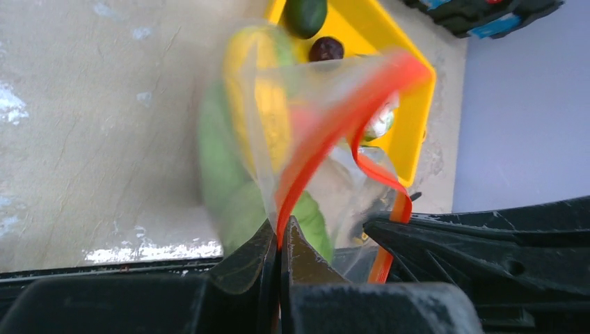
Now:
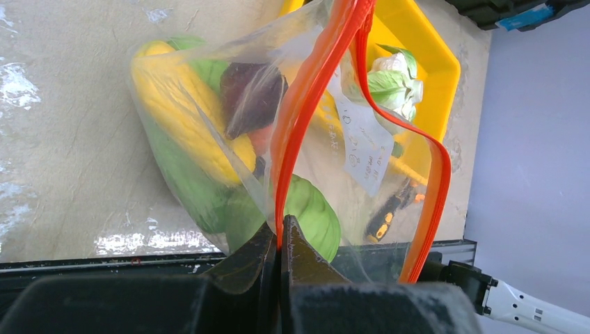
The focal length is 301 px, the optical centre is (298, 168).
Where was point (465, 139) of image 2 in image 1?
[446, 142]
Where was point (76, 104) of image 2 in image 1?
[63, 118]
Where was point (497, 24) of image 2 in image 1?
[469, 33]
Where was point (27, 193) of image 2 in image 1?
[16, 205]
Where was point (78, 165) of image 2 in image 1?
[66, 176]
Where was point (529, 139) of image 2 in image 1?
[506, 140]
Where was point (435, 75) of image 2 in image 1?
[411, 83]
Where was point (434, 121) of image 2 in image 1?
[412, 128]
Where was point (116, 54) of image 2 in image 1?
[102, 70]
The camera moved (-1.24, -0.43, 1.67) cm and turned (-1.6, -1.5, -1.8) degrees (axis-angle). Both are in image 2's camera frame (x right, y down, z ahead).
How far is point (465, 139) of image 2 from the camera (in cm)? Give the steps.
Same point in image 1: (446, 142)
Lens distortion: small
With the camera's turn undone = (446, 142) rotated by (1.6, 1.5, 1.8) degrees = (457, 138)
Parallax in x = 457 - 465 = -8 px, too small to triangulate
Depth ≈ 74.2 cm
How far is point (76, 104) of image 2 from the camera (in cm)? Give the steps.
Same point in image 1: (63, 118)
Lens distortion: small
With the camera's turn undone = (63, 118) rotated by (1.6, 1.5, 1.8) degrees = (76, 103)
Parallax in y = 103 - 104 = -1 px, too small to triangulate
Depth ≈ 27.0 cm
